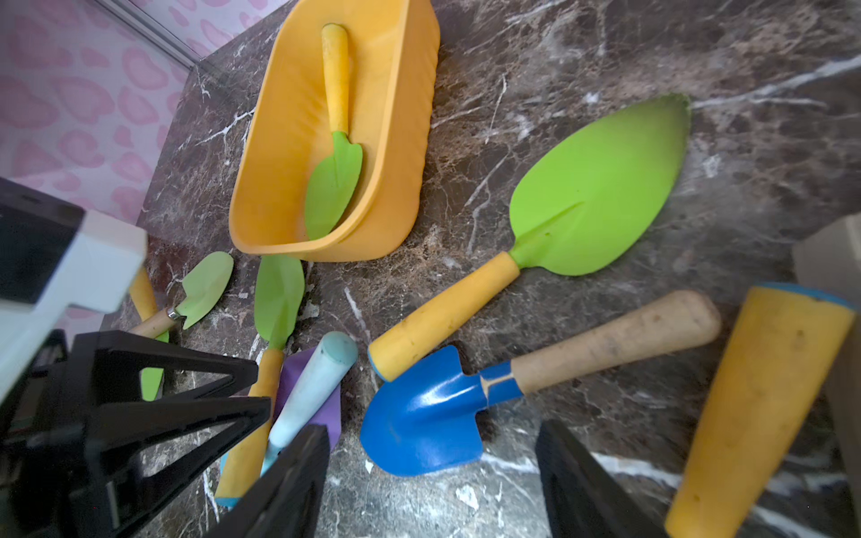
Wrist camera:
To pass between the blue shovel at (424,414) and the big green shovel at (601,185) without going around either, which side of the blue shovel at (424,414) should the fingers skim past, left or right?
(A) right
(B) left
A
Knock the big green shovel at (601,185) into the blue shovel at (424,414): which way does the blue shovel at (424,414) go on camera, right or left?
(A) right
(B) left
B
